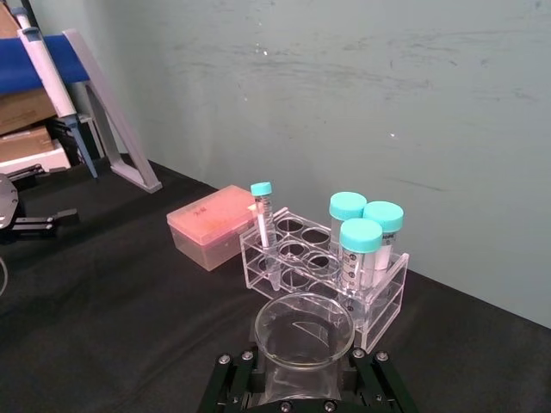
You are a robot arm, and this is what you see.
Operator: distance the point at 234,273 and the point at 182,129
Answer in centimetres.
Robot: approx 84.8 cm
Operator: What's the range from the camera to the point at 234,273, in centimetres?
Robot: That's 42.0 cm.
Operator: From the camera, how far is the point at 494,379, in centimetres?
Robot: 28.7 cm, roughly.
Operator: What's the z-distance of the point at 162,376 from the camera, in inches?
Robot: The point at 162,376 sits about 12.3 in away.
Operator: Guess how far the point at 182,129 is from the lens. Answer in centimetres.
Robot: I'd say 114.8 cm.
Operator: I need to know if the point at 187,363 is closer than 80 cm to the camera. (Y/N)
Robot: Y
